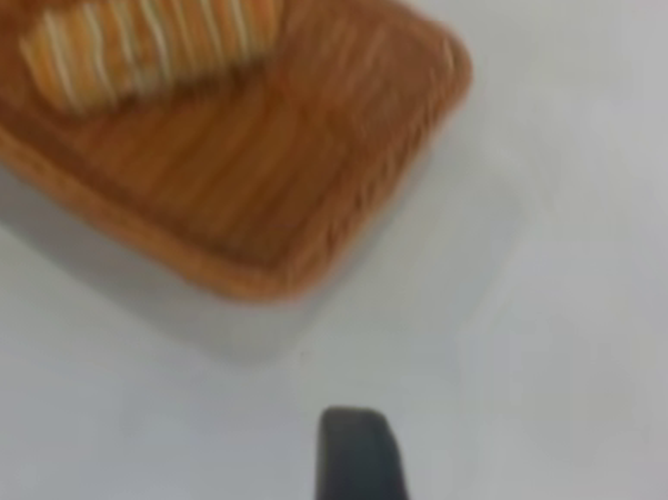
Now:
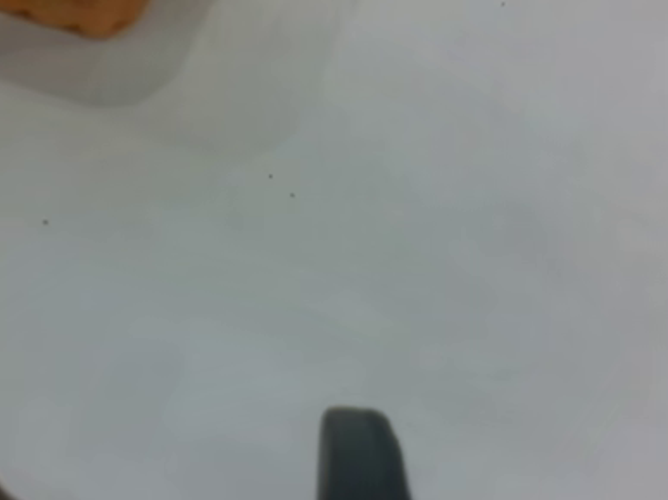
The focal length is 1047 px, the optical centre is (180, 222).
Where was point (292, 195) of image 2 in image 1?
hidden
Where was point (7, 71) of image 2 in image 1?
[156, 316]
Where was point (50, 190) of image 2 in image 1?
[170, 436]
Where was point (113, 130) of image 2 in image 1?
[233, 390]
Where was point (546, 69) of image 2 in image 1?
[632, 417]
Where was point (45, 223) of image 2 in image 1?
[159, 465]
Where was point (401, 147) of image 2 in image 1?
[484, 463]
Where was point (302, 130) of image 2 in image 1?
[399, 427]
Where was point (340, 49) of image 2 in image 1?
[448, 356]
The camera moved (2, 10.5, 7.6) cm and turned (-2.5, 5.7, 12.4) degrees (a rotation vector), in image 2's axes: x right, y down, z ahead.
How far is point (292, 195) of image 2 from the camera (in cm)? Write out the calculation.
In image 1: hidden, so can't triangulate
Depth ~ 47.2 cm
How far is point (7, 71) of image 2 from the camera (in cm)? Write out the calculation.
In image 1: (156, 316)
Lens distortion: small
Without the rotation = (156, 316) rotated by (2.5, -5.7, -12.4) degrees = (68, 285)
Parallax in y = 285 - 71 = 214 px
Pixels from centre = 285 - 222 = 63 px
Depth = (focal length * move down - pixels from centre * move ahead) / parallax = (1047 * 10.5 - 63 * 7.6) / 214 = (10993.5 - 478.8) / 214 = 10514.7 / 214 = 49.1 cm
